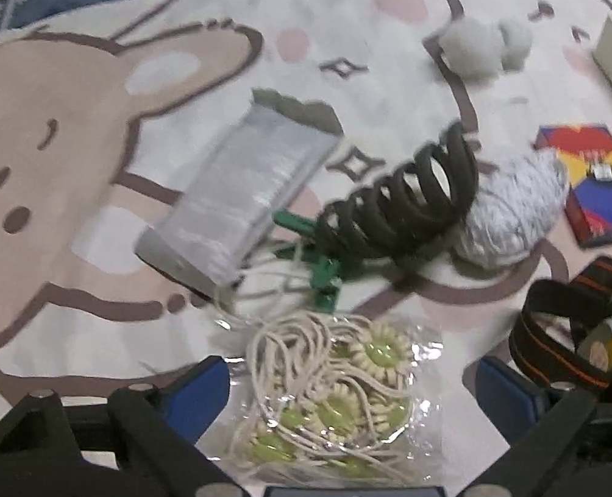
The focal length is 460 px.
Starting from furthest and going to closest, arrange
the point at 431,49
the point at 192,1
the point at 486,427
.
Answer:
the point at 192,1 → the point at 431,49 → the point at 486,427

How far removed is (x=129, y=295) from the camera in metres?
0.243

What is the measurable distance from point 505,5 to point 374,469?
0.400 meters

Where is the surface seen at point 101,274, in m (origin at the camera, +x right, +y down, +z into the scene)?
(-0.121, 0.015, 0.250)

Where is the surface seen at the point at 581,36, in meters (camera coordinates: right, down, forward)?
(0.259, -0.208, 0.345)

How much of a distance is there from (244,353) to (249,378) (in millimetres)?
17

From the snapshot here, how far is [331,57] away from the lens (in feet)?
1.116

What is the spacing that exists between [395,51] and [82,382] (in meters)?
0.321

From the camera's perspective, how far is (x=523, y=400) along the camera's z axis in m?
0.099

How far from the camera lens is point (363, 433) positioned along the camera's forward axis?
0.182 metres

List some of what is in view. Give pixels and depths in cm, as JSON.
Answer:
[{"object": "bed", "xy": [49, 153], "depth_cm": 31.0}]

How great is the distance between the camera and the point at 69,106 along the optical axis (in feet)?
1.101

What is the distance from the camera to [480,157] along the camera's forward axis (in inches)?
10.98

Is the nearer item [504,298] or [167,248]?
[504,298]

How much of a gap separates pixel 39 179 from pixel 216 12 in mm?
216

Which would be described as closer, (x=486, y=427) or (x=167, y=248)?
(x=486, y=427)

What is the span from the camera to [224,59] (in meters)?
0.349

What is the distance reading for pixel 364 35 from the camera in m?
0.346
